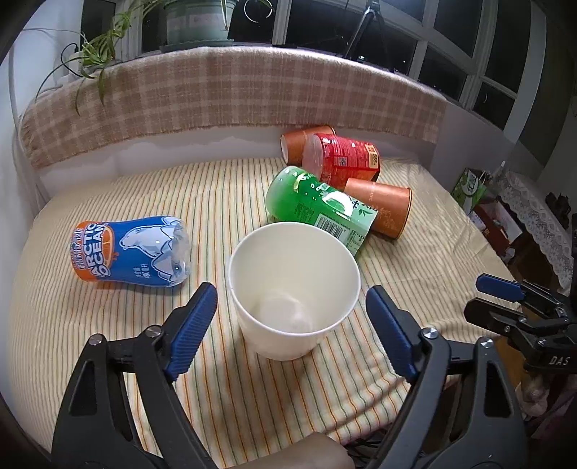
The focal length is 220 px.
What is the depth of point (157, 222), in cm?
16.8
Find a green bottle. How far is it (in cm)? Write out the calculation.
Position in the image: (297, 196)
Edge pixels: (271, 183), (366, 235)
Size in the image = sqrt((366 - 271)^2 + (235 - 183)^2) = 108 px
Actual size ≈ 11.4 cm
Distance = focal length * actual size / size in the image = 220 * 11.4 / 108 = 23.2 cm
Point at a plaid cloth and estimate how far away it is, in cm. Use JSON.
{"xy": [203, 87], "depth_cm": 26.5}
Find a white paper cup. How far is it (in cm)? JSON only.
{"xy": [293, 279], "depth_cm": 17.3}
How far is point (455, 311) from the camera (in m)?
0.209
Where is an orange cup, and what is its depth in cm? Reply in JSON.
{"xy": [391, 201], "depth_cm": 24.5}
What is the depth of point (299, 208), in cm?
23.4
